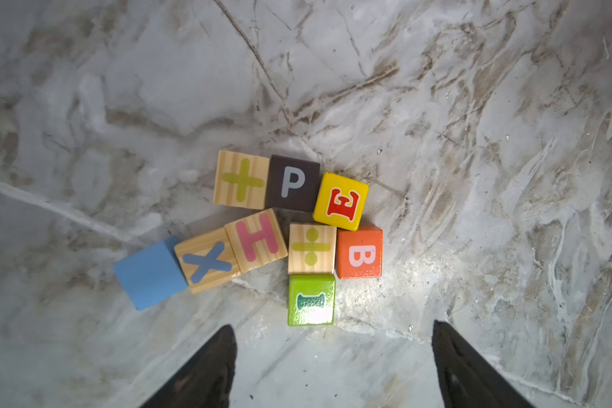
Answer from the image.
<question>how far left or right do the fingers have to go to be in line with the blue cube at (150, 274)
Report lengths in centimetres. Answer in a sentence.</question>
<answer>The off-center distance of the blue cube at (150, 274) from the gripper centerline is 10.4 cm left.</answer>
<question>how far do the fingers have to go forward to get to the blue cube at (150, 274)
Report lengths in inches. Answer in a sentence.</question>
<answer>The fingertips would come level with the blue cube at (150, 274) after a forward move of 1.7 in.</answer>
